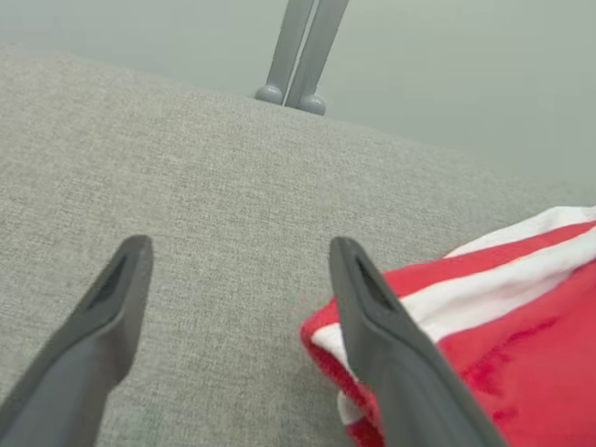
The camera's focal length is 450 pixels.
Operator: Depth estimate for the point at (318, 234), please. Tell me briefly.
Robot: Depth: 9.0 inches.
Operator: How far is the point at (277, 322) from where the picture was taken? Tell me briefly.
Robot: Roughly 7.2 inches from the viewpoint.
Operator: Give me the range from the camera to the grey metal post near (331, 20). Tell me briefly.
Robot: The grey metal post near (331, 20) sits about 23.8 inches away.
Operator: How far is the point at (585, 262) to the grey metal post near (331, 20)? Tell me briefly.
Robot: They're about 18.2 inches apart.
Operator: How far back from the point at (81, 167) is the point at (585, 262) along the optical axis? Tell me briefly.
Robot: About 1.8 inches.
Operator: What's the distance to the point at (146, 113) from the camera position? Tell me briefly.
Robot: It's about 10.7 inches away.
